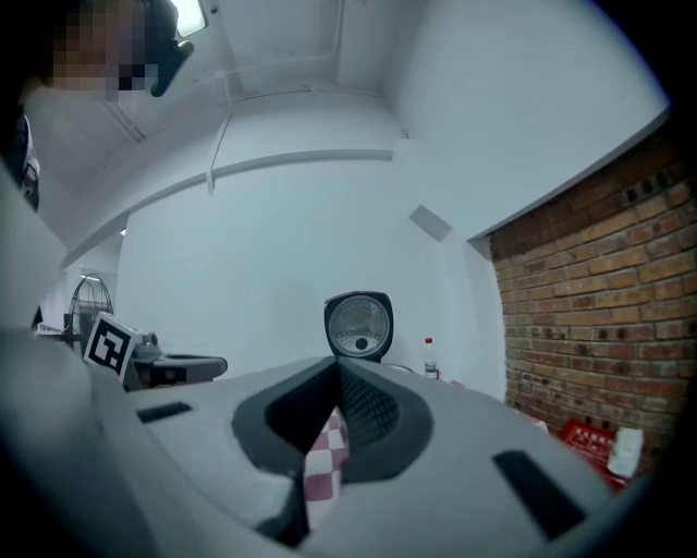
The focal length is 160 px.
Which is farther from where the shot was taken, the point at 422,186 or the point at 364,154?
the point at 364,154

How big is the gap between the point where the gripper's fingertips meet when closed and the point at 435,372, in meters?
0.725

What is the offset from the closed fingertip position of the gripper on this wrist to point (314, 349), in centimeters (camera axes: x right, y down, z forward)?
(-11.6, 27.9, 62.9)

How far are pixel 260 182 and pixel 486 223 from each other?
48.58 inches

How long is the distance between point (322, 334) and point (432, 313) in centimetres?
58.7

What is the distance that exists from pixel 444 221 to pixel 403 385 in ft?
3.003

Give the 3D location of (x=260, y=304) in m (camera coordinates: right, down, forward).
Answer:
(-0.387, 0.125, 0.752)

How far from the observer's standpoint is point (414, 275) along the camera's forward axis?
835 mm

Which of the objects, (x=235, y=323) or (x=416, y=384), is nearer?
(x=416, y=384)

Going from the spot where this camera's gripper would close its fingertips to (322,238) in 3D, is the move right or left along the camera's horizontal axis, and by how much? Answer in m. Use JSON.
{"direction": "left", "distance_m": 0.083}

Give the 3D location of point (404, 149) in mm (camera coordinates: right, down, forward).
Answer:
(401, -806, 832)

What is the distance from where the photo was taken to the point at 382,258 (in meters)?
0.839

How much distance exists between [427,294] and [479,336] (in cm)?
34.3

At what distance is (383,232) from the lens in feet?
2.840

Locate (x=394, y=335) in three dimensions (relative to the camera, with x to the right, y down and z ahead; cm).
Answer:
(27.1, 28.0, 77.3)

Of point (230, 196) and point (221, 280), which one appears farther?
point (230, 196)

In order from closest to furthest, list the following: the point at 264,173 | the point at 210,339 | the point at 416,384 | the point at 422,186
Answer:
the point at 416,384 → the point at 210,339 → the point at 422,186 → the point at 264,173

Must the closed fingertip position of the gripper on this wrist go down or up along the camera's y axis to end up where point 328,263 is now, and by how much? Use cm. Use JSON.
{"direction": "up", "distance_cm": 13.2}

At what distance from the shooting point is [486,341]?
2.081 ft

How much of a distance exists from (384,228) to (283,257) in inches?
22.23

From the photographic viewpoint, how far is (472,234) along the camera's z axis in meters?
0.671

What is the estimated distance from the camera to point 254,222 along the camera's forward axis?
821 mm

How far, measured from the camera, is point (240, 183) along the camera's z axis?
33.83 inches

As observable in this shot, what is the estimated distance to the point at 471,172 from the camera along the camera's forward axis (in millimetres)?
577

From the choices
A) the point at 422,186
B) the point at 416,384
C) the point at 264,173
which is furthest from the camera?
the point at 264,173

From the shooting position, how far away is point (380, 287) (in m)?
0.812

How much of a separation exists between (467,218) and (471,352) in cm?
68.4
